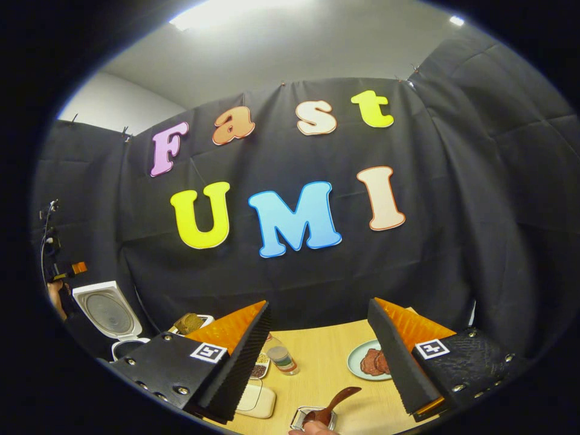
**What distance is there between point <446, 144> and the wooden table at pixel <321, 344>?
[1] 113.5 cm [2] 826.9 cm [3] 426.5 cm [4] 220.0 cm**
[1] 113.5 cm

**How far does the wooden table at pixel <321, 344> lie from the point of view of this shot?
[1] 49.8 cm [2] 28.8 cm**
[1] 49.8 cm

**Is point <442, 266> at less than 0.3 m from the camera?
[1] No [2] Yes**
[1] No

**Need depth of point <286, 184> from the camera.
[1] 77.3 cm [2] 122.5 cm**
[1] 77.3 cm

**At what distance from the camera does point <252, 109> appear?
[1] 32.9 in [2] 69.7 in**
[1] 32.9 in

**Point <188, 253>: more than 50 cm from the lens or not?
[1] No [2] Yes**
[2] Yes

